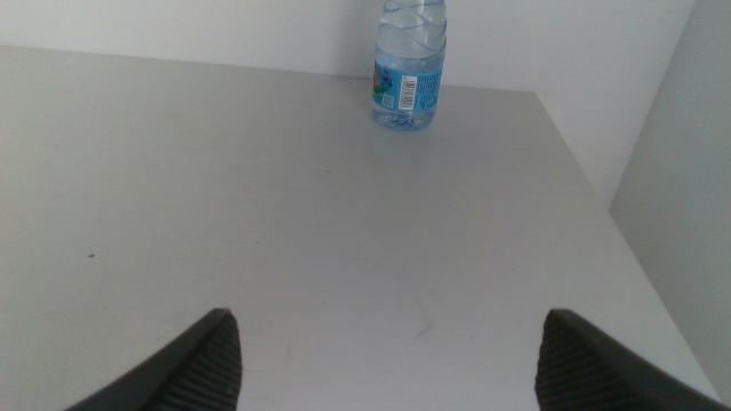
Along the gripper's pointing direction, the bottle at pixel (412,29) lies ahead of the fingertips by 394 mm.
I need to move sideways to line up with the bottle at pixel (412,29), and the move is 35 mm right.
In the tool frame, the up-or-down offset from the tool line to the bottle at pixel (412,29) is 58 mm up.
